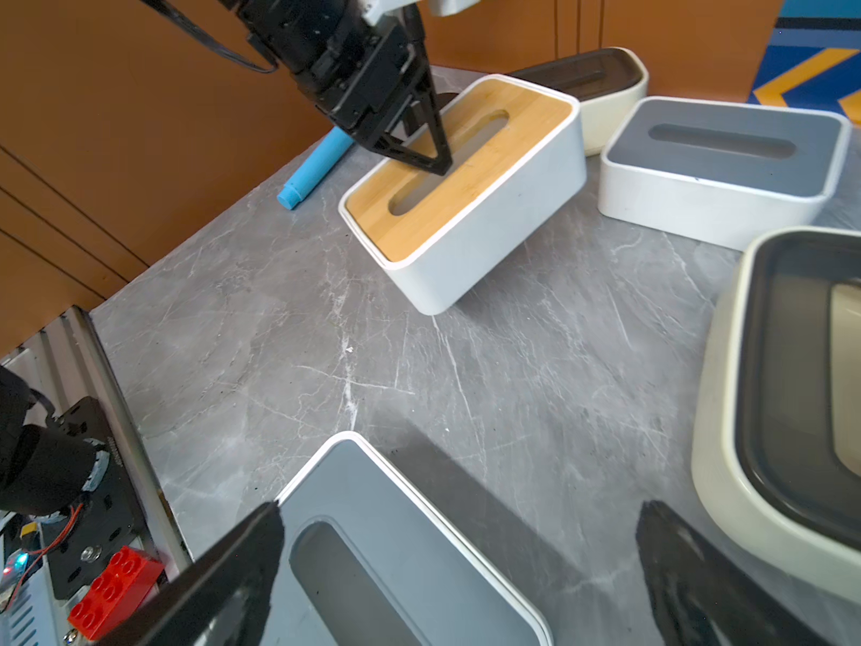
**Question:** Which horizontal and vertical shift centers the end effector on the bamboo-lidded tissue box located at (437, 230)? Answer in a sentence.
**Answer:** The in-plane displacement between the gripper axis and the bamboo-lidded tissue box amounts to 1.8 cm to the left and 2.4 cm up.

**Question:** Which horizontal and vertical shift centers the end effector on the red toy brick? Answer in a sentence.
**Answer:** The in-plane displacement between the gripper axis and the red toy brick amounts to 25.8 cm to the left and 20.7 cm down.

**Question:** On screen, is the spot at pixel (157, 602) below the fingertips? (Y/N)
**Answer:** Y.

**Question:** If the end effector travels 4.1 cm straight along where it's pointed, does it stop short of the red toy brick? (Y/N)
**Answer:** Y.

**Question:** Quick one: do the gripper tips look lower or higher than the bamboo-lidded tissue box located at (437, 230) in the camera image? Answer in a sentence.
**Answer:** The gripper tips are lower in the camera image.

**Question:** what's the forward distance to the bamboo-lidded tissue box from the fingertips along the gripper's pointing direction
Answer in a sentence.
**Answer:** Only counting the approach direction, the bamboo-lidded tissue box is forward of the fingertip plane by 18.9 cm.

